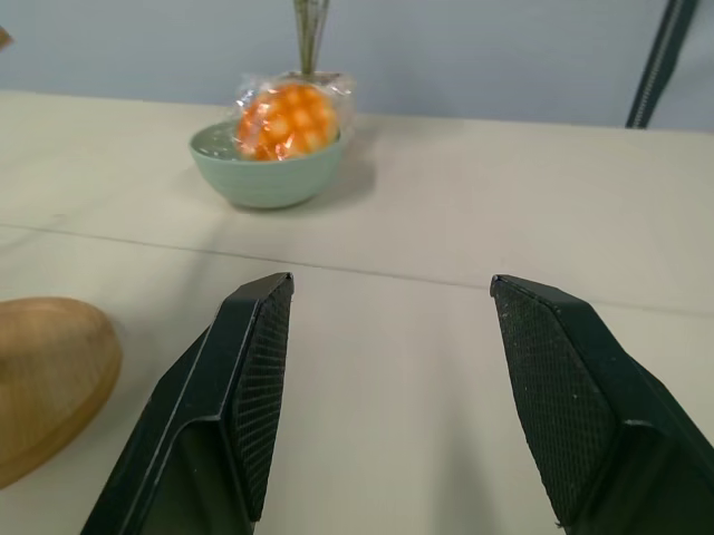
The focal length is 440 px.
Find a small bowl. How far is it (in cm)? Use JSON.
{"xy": [293, 177], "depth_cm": 36.3}
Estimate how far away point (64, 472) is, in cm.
19.3
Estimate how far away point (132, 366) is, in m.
0.248
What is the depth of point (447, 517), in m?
0.173
